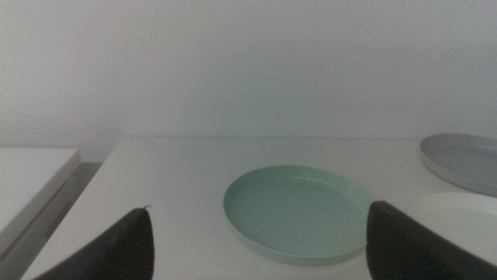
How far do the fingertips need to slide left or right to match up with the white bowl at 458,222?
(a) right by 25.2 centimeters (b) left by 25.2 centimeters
a
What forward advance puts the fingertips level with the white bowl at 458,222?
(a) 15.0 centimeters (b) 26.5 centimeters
b
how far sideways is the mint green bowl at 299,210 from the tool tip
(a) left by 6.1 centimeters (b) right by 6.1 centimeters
b
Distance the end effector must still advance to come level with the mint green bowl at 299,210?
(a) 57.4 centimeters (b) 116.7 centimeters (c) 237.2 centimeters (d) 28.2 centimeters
d
